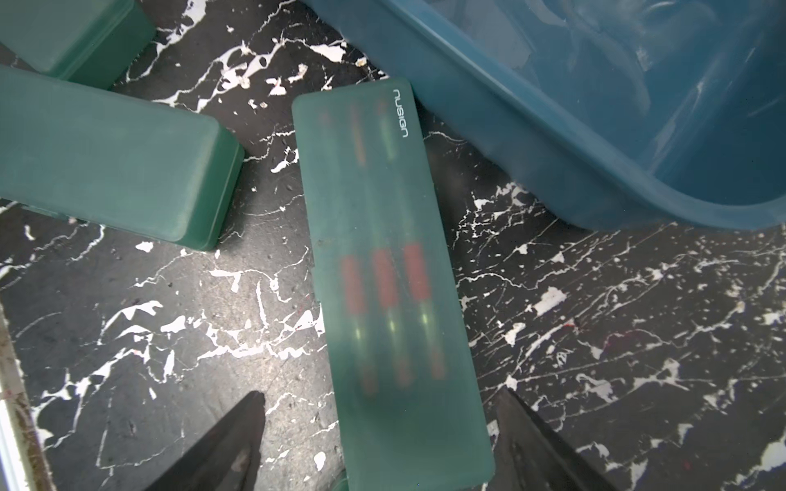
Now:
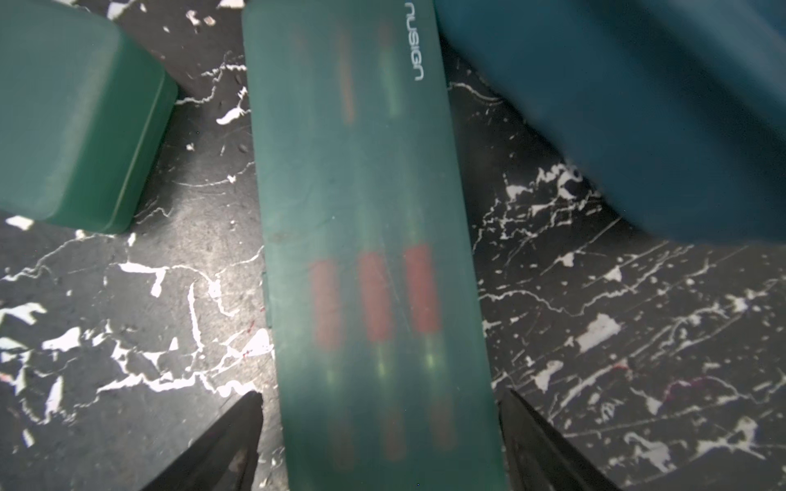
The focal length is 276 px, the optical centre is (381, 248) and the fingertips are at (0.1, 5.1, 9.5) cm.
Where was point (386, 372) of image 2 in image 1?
[395, 327]
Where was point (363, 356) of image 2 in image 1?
[379, 316]
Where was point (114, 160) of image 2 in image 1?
[211, 202]
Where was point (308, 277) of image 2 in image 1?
[340, 267]
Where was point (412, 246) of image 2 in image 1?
[407, 242]
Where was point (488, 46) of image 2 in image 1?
[449, 111]
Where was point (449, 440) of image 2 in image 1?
[440, 371]
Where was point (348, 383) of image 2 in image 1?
[370, 335]
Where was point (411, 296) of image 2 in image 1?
[408, 274]
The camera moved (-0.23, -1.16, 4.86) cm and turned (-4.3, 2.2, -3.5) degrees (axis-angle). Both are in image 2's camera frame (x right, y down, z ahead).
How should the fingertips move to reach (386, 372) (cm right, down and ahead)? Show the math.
Same point in image 1: (395, 327)
Lens distortion: small
Without the rotation = (395, 327) rotated by (4.3, -2.2, 3.5) degrees = (380, 305)
Shift in y = 305 − 372 = -67 px
Pixels from centre = 305 − 248 = 57 px
Depth = (focal length × move down − pixels from centre × move ahead) ÷ shift = (276 × (-1.16) − 57 × 4.86) ÷ (-67) = (-320.16 − 277.02) ÷ (-67) = -597.18 ÷ (-67) = 8.9 cm
Right of the camera ≈ 0.2 cm
Down from the camera ≈ 3.7 cm
Offset = (right, down, depth) − fingertips = (0.2, 3.7, 8.9) − (0.1, 5.1, 9.5) = (0.1, -1.4, -0.6) cm
Is that point where the fingertips would close? maybe
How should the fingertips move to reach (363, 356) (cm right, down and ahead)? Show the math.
Same point in image 1: (379, 316)
Lens distortion: small
Without the rotation = (379, 316) rotated by (4.3, -2.2, 3.5) degrees = (365, 294)
Shift in y = 294 − 356 = -62 px
Pixels from centre = 294 − 248 = 46 px
Depth = (focal length × move down − pixels from centre × move ahead) ÷ shift = (276 × (-1.16) − 46 × 4.86) ÷ (-62) = (-320.16 − 223.56) ÷ (-62) = -543.72 ÷ (-62) = 8.8 cm
Right of the camera ≈ -0.6 cm
Down from the camera ≈ 3.2 cm
Offset = (right, down, depth) − fingertips = (-0.6, 3.2, 8.8) − (0.1, 5.1, 9.5) = (-0.7, -1.9, -0.7) cm
Is that point where the fingertips would close? no
